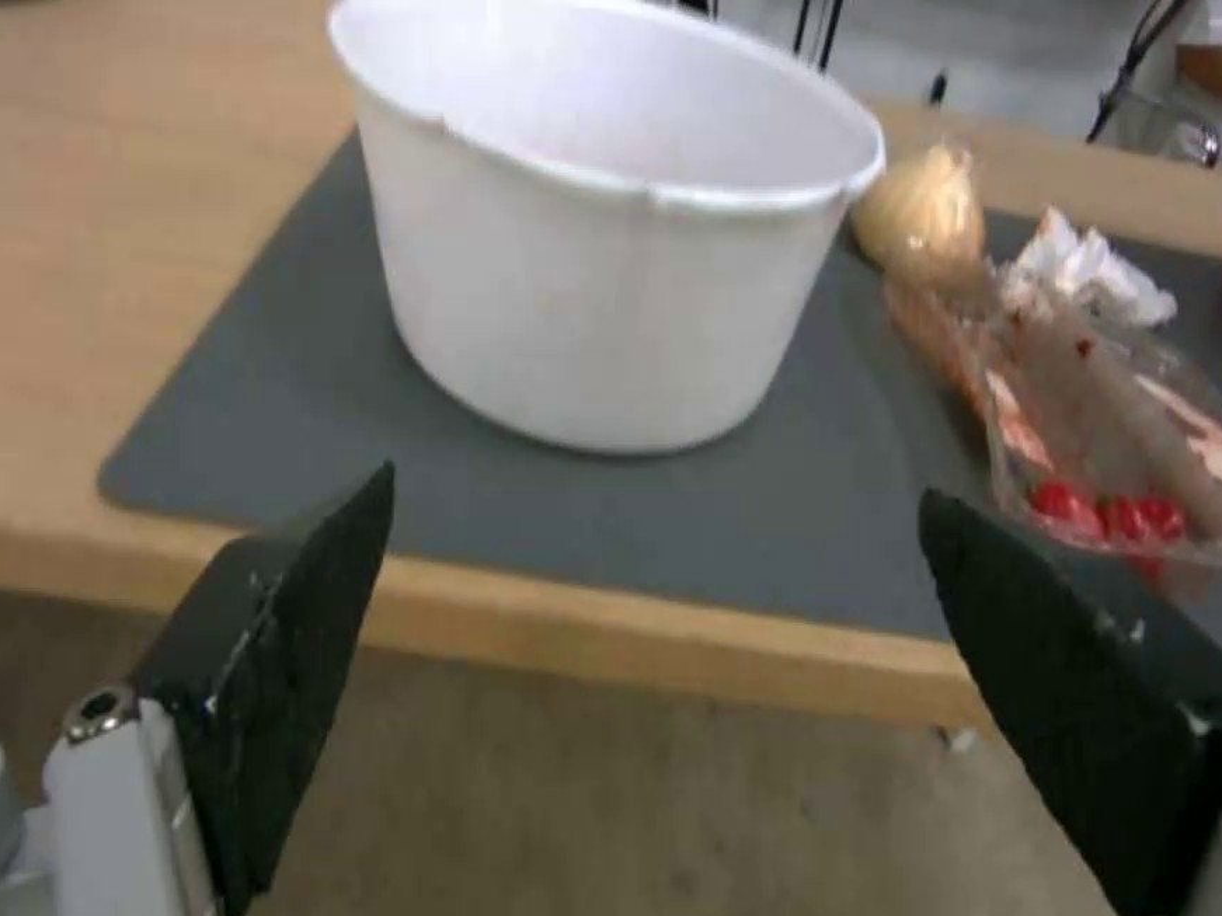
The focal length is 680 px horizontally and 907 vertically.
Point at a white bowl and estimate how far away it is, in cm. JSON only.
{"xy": [602, 237], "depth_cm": 22.5}
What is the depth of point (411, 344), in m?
0.298
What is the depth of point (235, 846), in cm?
7.9
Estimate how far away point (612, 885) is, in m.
0.987
